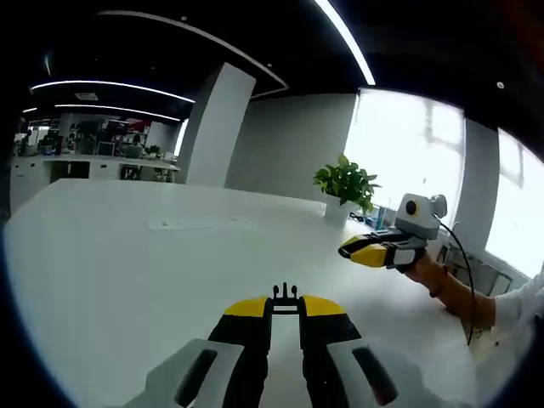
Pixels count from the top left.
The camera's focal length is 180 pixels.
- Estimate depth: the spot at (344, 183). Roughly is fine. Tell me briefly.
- Its depth is about 0.9 m.
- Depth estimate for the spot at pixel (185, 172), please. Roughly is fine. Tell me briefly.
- The depth is 2.2 m.
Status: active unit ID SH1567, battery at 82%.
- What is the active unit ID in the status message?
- The active unit ID is SH1567.
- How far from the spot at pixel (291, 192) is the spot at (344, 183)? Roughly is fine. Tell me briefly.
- Around 1.9 m, point to point.
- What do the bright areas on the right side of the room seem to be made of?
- They seem to be glass windows with daylight coming through.
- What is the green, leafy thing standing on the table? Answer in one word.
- Plant
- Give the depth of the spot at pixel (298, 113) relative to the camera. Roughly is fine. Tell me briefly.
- 2.7 m or so.
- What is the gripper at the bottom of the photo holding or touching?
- Nothing, it's empty
